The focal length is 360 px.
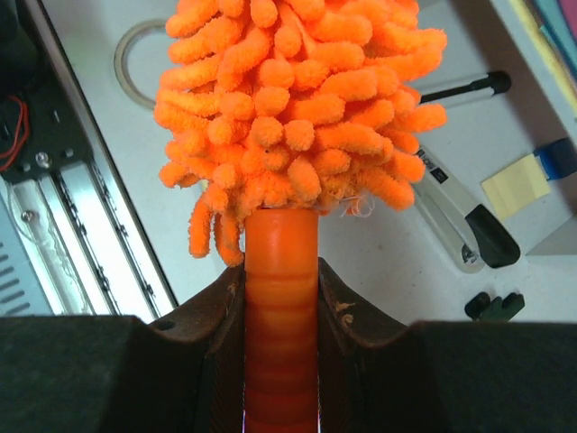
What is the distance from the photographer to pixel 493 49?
1.426 ft

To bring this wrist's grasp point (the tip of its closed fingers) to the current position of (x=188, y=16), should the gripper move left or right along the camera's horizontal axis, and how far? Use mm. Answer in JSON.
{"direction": "left", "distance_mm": 29}

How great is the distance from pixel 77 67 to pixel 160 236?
0.569 ft

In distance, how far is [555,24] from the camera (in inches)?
11.19

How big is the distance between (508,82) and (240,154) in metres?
0.448

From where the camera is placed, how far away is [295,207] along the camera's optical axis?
112mm

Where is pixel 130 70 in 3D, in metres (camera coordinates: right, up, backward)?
(-0.149, 0.141, -0.335)

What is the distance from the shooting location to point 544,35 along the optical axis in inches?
11.28

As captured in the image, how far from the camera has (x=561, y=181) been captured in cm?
43.6

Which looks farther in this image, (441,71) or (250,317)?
(441,71)

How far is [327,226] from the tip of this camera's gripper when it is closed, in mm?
217

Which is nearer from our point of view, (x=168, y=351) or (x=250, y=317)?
(x=168, y=351)

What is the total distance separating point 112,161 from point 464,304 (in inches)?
15.31

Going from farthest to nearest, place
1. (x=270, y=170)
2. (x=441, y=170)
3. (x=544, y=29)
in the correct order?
(x=441, y=170)
(x=544, y=29)
(x=270, y=170)

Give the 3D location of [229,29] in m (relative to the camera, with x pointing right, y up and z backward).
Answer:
(-0.017, 0.056, -0.104)

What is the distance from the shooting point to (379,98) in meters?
0.101

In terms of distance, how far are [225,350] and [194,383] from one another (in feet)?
0.052

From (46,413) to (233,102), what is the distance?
0.283ft

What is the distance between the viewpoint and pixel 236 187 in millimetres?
109

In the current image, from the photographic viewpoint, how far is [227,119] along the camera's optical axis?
0.335 ft

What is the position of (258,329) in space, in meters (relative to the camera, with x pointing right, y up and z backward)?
(-0.009, -0.033, -0.109)

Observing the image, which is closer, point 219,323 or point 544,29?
point 219,323

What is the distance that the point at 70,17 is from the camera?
329 millimetres

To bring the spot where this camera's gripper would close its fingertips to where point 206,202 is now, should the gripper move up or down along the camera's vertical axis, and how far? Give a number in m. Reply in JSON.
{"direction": "up", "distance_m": 0.023}

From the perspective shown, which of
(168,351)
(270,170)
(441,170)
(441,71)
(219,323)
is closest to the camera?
(168,351)

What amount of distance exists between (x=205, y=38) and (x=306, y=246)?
7.1cm

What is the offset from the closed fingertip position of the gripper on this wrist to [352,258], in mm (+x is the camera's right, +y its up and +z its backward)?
(67, -21, -214)
